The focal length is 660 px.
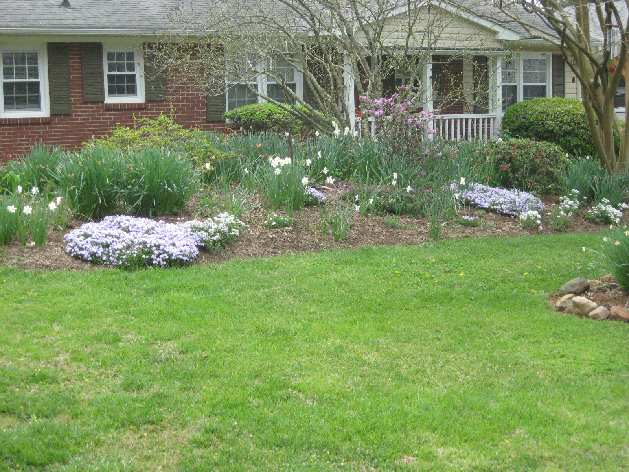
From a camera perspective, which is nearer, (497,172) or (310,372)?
(310,372)

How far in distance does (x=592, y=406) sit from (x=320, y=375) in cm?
162

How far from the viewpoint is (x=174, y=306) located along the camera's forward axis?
551 cm

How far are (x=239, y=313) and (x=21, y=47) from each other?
39.9ft

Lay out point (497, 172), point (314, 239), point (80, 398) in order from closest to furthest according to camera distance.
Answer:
point (80, 398) < point (314, 239) < point (497, 172)

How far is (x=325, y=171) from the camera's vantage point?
9.01 metres

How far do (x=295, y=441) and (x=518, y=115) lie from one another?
46.1 ft

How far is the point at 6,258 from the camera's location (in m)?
6.56

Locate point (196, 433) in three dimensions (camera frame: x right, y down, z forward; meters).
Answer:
(-0.62, 1.04, 3.45)

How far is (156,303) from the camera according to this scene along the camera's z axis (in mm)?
5574

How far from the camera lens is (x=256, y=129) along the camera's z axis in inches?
592

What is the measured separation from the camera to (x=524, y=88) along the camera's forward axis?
1969cm

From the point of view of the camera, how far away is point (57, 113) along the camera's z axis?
15.1 m

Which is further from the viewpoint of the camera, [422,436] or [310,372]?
[310,372]

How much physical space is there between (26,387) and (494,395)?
281cm

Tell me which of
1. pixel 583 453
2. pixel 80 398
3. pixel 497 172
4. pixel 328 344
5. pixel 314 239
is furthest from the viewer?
pixel 497 172

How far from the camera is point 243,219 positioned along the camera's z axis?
8.16 meters

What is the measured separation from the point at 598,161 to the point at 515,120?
15.4 feet

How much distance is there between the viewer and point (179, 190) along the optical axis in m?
7.95

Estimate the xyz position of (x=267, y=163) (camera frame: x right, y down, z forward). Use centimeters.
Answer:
(-67, -105, 944)

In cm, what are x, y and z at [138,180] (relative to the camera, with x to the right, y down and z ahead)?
(-206, -65, 774)

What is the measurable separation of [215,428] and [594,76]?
10660 millimetres

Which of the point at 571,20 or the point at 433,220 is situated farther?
the point at 571,20
